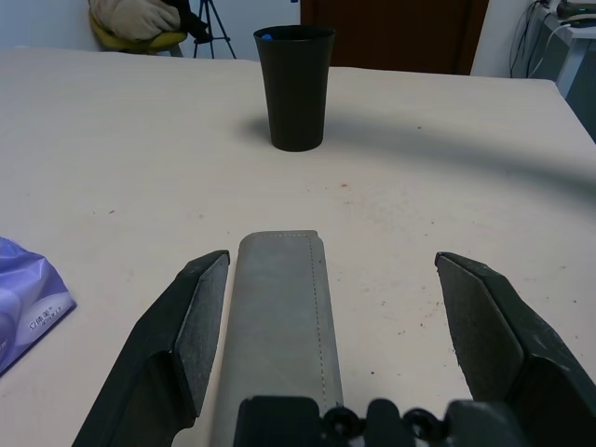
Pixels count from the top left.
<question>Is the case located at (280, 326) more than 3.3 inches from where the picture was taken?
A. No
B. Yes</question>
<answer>B</answer>
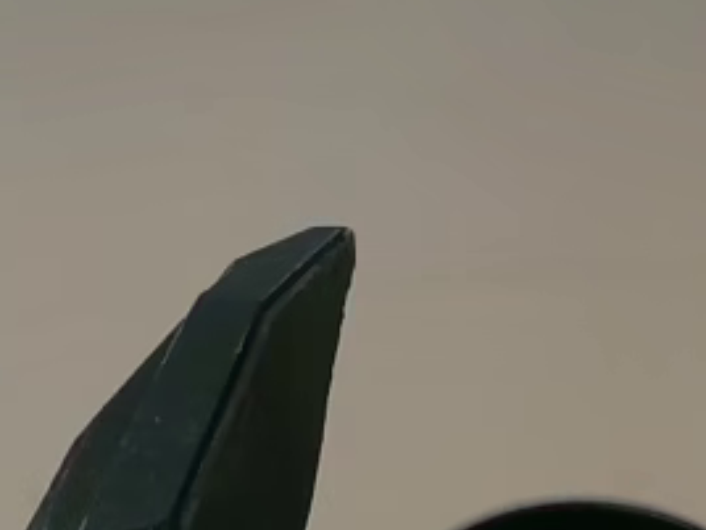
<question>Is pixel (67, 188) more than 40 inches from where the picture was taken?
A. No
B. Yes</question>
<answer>A</answer>
